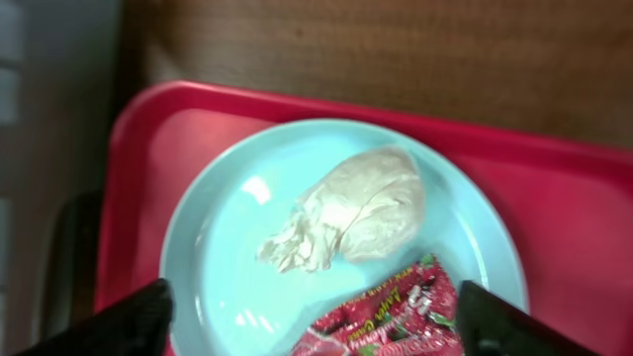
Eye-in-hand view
**Question:** Is the red tray at pixel (555,183) down or up from the light blue bowl at pixel (249,307) as it appears in the image?
**Answer:** Up

**Question:** Does the claw lie to the right of the light blue bowl at pixel (249,307) here?
**Answer:** Yes

**Question:** Does a forward translation of 15 cm leave the gripper's fingertips short of the point level with the light blue bowl at pixel (249,307)?
**Answer:** No

**Question:** So in this frame, is the red tray at pixel (555,183) off to the left or the right of the gripper?
**Answer:** Right

**Question:** Would moving the gripper ahead by 3 cm carry its fingertips past the red tray at pixel (555,183)?
**Answer:** No

